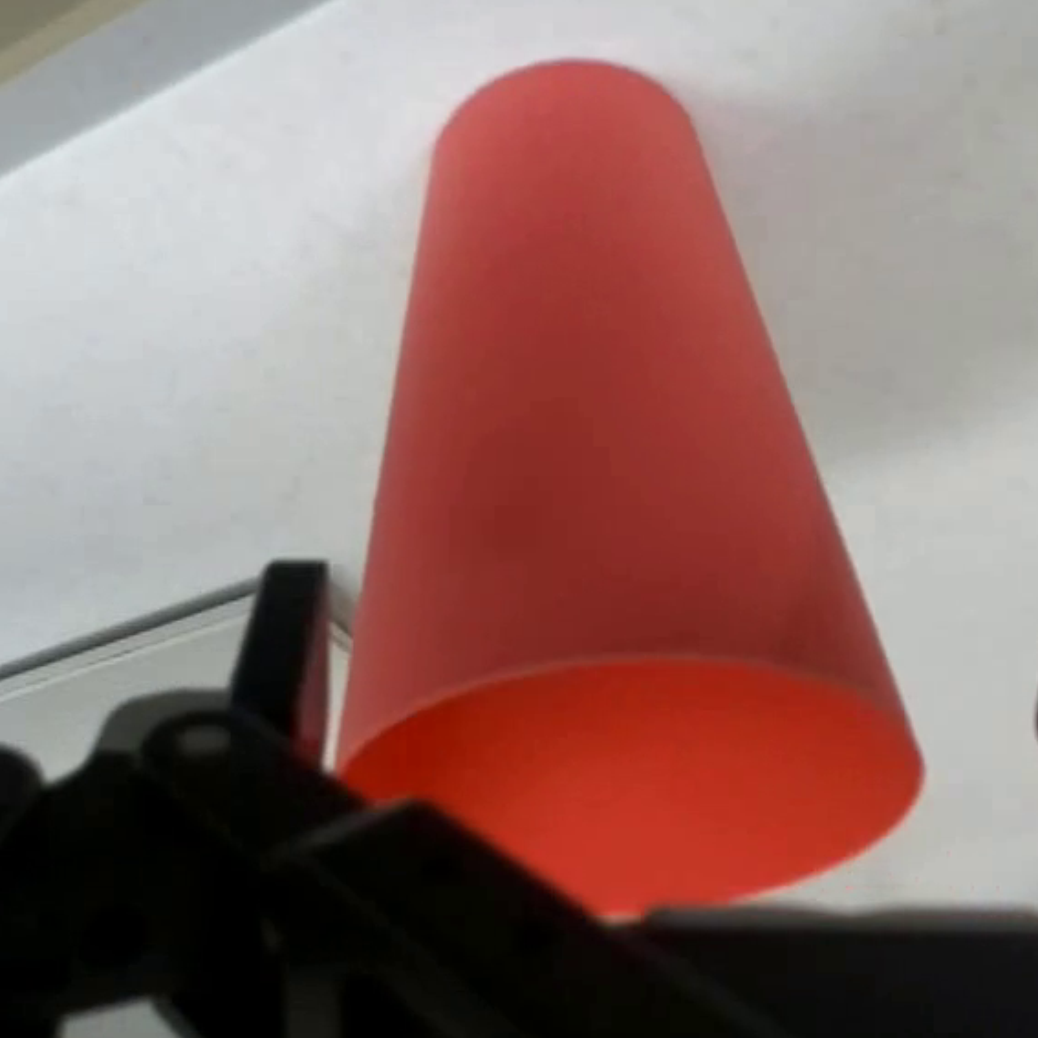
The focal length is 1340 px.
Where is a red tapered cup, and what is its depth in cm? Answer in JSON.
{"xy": [610, 605], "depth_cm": 17.1}
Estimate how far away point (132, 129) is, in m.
0.287
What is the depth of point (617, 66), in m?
0.274
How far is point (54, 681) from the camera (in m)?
0.429
